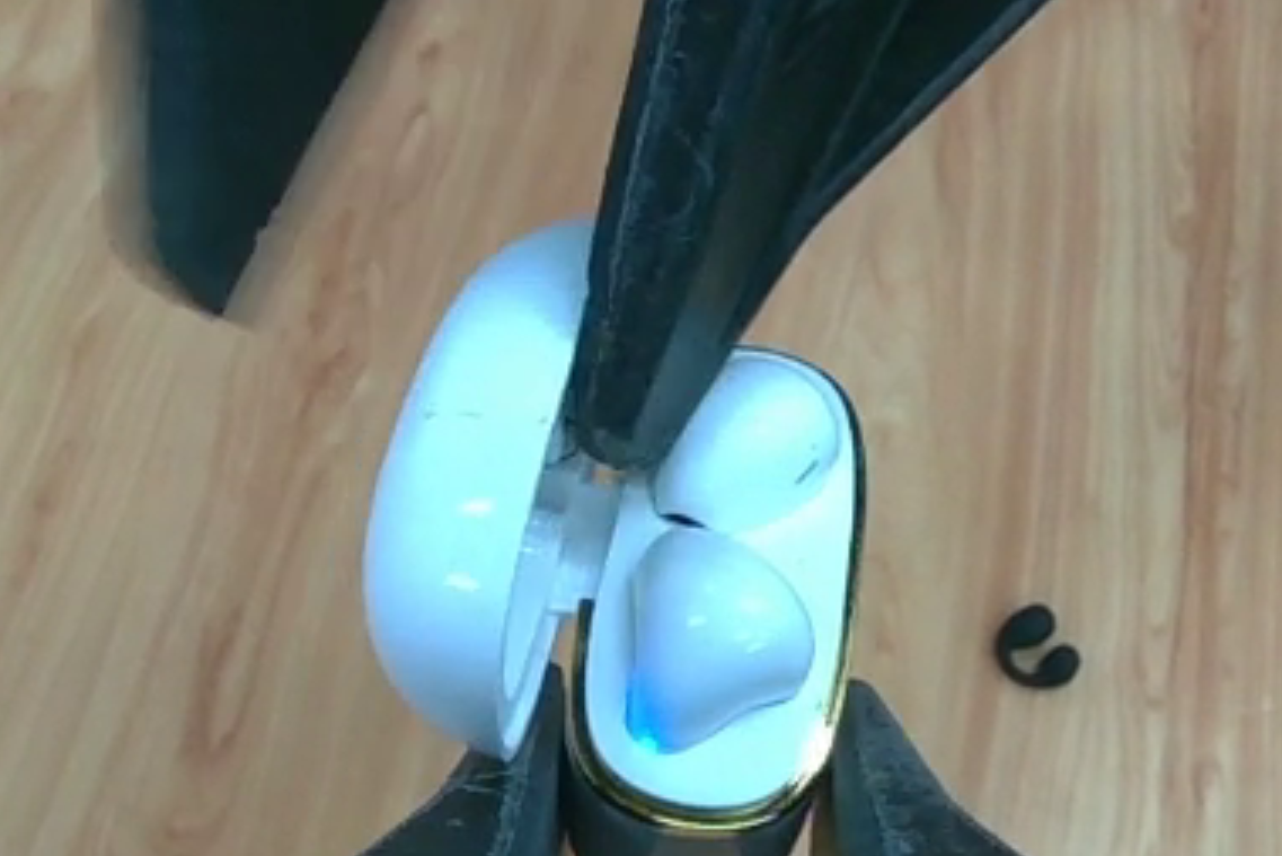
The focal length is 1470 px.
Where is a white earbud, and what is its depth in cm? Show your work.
Location: (722, 668)
Edge pixels: (717, 731), (728, 539)
Size in pixels = √((728 - 717)² + (731 - 539)²) = 192 px
Actual size ≈ 1.5 cm
Distance = focal length × actual size / size in pixels = 1470 × 1.5 / 192 = 11.5 cm
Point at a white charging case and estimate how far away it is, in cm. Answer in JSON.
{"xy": [512, 526], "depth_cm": 10.9}
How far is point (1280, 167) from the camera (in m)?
0.544
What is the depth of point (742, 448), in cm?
12.3
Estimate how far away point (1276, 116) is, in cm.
55.5
